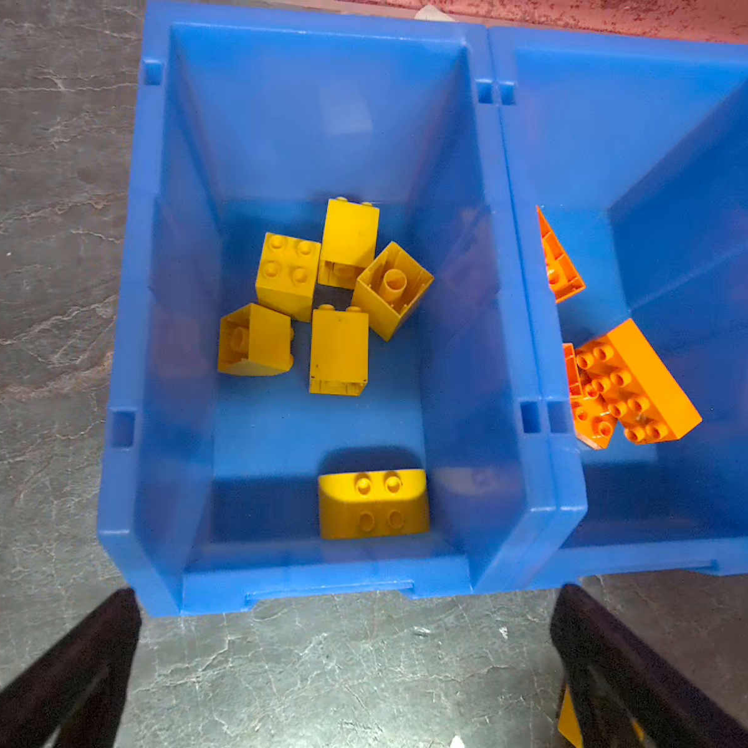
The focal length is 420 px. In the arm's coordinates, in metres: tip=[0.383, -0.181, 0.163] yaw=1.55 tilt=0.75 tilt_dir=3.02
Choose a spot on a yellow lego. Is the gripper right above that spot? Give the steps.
Yellow lego: at (373, 505)
Where the gripper would land: (319, 557)
Offset right in the picture ≈ 0.030 m
Offset up in the picture ≈ 0.022 m
Picture right, in the arm's axes = (cos(yaw), sin(yaw)) = (cos(1.55), sin(1.55)) = (0.021, 1.000)
Picture up, in the arm's axes = (-sin(yaw), cos(yaw)) = (-1.000, 0.021)
Move = offset right × picture right + offset up × picture up = 0.030 × (0.021, 1.000) + 0.022 × (-1.000, 0.021) = (-0.021, 0.030) m
Goal = tip + move = (0.383, -0.181) + (-0.021, 0.030) = (0.362, -0.151) m
Distance to move = √((-0.021)² + 0.030²) = 0.037 m
Lined up (within 0.02 m)? 0.037 ≥ 0.02, so no
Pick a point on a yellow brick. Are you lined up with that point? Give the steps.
Yellow brick: at (394, 282)
Where the gripper would land: (319, 557)
Offset right in the picture ≈ 0.041 m
Offset up in the picture ≈ 0.135 m
Picture right, in the arm's axes = (cos(yaw), sin(yaw)) = (cos(1.55), sin(1.55)) = (0.021, 1.000)
Picture up, in the arm's axes = (-sin(yaw), cos(yaw)) = (-1.000, 0.021)
Move = offset right × picture right + offset up × picture up = 0.041 × (0.021, 1.000) + 0.135 × (-1.000, 0.021) = (-0.134, 0.044) m
Goal = tip + move = (0.383, -0.181) + (-0.134, 0.044) = (0.249, -0.137) m
Distance to move = √((-0.134)² + 0.044²) = 0.141 m
Lined up (within 0.02 m)? 0.141 ≥ 0.02, so no
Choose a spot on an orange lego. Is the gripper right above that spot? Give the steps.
Orange lego: at (631, 378)
Where the gripper would land: (319, 557)
Offset right in the picture ≈ 0.170 m
Offset up in the picture ≈ 0.083 m
Picture right, in the arm's axes = (cos(yaw), sin(yaw)) = (cos(1.55), sin(1.55)) = (0.021, 1.000)
Picture up, in the arm's axes = (-sin(yaw), cos(yaw)) = (-1.000, 0.021)
Move = offset right × picture right + offset up × picture up = 0.170 × (0.021, 1.000) + 0.083 × (-1.000, 0.021) = (-0.079, 0.172) m
Goal = tip + move = (0.383, -0.181) + (-0.079, 0.172) = (0.304, -0.009) m
Distance to move = √((-0.079)² + 0.172²) = 0.189 m
Lined up (within 0.02 m)? 0.189 ≥ 0.02, so no
